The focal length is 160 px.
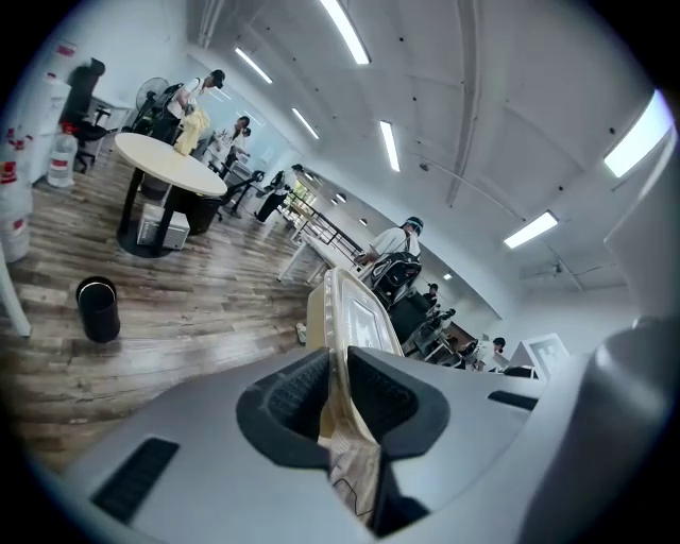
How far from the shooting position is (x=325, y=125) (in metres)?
4.453

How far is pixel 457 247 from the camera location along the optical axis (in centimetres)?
379.5

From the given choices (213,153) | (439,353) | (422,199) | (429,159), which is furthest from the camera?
(422,199)

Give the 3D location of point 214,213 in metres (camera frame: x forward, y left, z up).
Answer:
(1.679, 1.565, 0.705)

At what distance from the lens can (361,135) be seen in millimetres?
4078

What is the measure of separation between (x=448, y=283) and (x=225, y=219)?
18.613 feet

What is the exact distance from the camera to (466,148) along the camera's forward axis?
1904 millimetres

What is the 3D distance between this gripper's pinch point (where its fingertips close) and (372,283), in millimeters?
1198

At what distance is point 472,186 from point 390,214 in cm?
249.9

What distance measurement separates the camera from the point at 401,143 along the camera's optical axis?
3308mm

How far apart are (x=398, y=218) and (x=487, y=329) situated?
13.399 ft

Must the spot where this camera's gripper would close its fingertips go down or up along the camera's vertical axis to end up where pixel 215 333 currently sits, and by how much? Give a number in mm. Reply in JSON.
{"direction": "down", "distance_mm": 419}

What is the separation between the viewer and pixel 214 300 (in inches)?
47.32

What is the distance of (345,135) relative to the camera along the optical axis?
14.986 feet

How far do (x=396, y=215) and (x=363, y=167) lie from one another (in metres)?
1.985

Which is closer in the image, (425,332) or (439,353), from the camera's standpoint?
(439,353)

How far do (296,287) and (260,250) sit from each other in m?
0.917

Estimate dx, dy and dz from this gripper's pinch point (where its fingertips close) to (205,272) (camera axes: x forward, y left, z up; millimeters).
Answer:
(1232, 1329, 22)

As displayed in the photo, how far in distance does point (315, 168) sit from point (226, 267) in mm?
5307

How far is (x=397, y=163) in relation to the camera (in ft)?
9.598

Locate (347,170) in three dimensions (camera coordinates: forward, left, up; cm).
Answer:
(503.6, -28.3, 336.8)

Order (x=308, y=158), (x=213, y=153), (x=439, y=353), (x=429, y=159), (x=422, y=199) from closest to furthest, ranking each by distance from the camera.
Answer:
(x=213, y=153), (x=429, y=159), (x=439, y=353), (x=422, y=199), (x=308, y=158)

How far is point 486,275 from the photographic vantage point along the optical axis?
11.312 ft

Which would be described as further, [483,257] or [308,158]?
[308,158]

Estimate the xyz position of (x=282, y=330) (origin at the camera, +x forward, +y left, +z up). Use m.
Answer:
(1.536, 0.581, -0.623)

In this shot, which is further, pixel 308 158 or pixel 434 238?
pixel 308 158

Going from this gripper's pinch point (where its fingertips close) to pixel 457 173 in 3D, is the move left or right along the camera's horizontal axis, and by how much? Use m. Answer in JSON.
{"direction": "right", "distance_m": 2.404}
